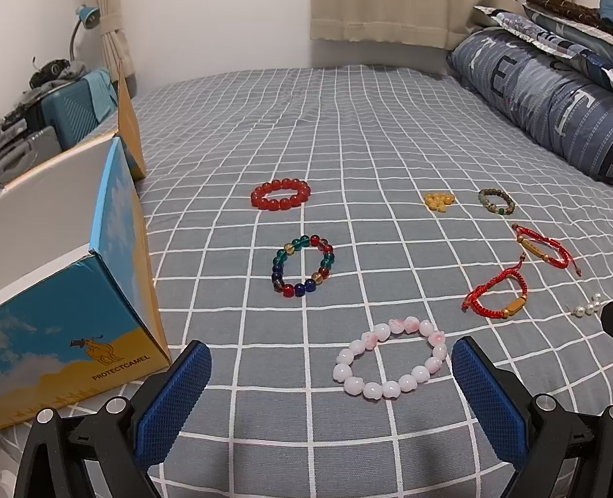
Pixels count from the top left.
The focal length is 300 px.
Operator: How much distance separates the camera from the grey checked bedspread near <382, 104> (centimeters)?
Robot: 79.1 cm.
Operator: Given point <129, 405> and point <476, 120>, return the one closer to the camera.
Robot: Point <129, 405>.
Operator: Estimate the distance that separates the grey checked bedspread near <382, 104> and point <206, 45>. (in centimeters)
Robot: 83.1 cm.
Operator: For this image, is point <185, 327> less than 15 cm away from the camera?
Robot: Nope.
